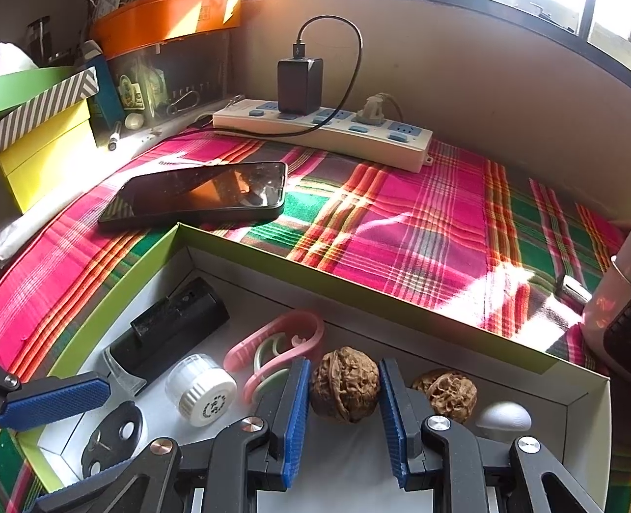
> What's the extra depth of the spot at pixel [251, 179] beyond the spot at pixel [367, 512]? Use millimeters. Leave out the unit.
148
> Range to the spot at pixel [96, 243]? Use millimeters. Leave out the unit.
199
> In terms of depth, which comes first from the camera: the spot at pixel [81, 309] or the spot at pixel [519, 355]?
spot at pixel [519, 355]
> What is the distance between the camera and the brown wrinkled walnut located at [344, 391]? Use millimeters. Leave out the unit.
97
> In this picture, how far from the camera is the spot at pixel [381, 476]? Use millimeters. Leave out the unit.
97
